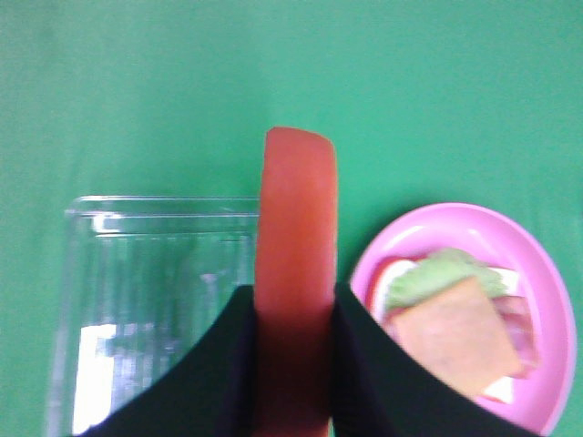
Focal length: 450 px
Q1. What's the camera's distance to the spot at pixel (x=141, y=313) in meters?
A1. About 0.312 metres from the camera.

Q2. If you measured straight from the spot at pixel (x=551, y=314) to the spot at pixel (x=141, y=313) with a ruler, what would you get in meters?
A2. It comes to 0.336 metres.

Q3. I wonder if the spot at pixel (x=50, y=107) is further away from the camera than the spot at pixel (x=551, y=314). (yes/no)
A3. No.

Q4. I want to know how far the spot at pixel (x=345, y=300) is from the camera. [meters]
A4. The depth is 0.105 metres.

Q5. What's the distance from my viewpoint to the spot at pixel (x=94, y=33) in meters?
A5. It's roughly 0.338 metres from the lens.

